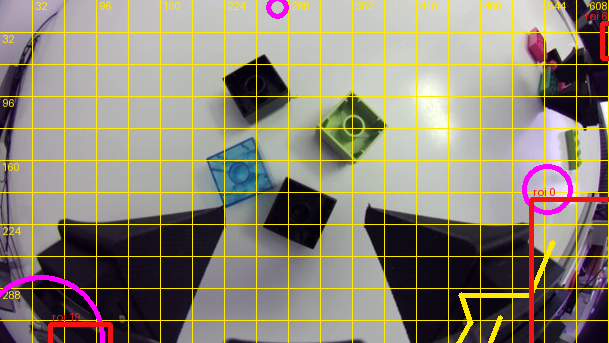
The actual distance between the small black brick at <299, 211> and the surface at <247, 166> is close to 3.9 cm.
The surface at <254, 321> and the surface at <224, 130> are 14.5 cm apart.
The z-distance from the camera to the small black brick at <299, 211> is 12.7 cm.
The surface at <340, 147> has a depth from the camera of 12.5 cm.
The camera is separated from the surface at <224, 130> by 14.6 cm.
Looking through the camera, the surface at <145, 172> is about 14.3 cm away.
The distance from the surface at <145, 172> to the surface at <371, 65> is 19.3 cm.
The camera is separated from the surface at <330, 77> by 14.8 cm.
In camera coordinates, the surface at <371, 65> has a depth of 14.9 cm.
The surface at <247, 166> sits 12.5 cm from the camera.
